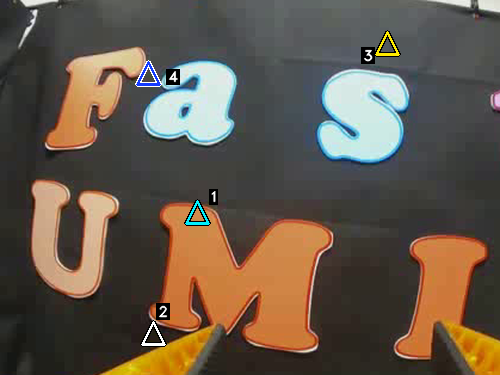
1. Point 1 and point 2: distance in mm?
332
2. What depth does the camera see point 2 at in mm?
799
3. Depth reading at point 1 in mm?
785
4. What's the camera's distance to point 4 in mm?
905
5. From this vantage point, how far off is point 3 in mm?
747
